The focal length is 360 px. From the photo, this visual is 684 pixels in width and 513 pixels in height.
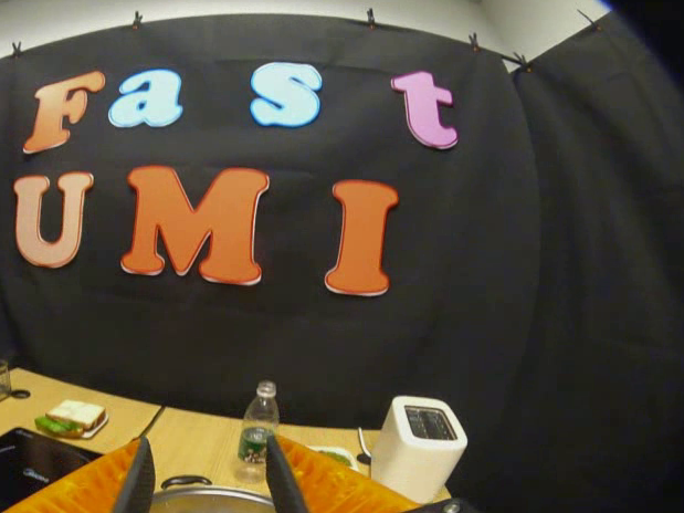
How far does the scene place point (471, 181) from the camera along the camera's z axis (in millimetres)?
803

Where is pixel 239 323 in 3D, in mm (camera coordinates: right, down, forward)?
(-213, 158, 733)

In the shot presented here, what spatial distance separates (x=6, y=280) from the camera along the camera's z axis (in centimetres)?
65.2

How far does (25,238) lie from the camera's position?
2.189 feet

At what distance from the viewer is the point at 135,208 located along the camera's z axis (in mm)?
704

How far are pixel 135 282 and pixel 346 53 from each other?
79.5 cm

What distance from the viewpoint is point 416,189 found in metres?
0.784

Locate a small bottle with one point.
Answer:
[255,426]

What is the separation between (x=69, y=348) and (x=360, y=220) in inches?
30.61

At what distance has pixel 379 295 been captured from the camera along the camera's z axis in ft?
2.540

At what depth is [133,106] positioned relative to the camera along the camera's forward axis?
2.294 ft

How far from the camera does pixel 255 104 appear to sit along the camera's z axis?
2.407ft

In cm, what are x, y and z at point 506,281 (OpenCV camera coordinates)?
(40.3, 4.6, 81.3)

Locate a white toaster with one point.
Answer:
(422, 442)

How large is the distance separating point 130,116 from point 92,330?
599 millimetres

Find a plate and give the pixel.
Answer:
(96,429)

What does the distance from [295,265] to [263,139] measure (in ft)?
1.018
